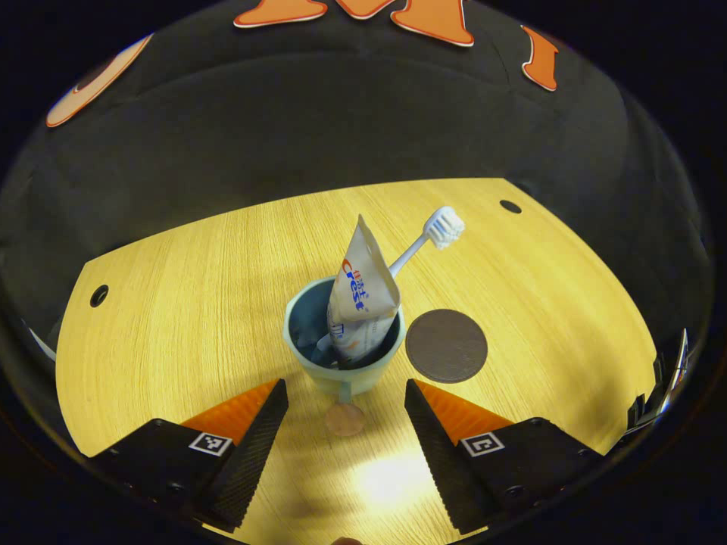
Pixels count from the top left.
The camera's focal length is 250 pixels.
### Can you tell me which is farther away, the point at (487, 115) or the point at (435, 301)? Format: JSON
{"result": "point at (487, 115)"}

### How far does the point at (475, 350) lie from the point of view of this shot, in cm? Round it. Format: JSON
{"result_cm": 26}

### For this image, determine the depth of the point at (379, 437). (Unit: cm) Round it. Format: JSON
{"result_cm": 20}

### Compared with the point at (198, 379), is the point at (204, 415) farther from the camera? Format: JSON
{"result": false}

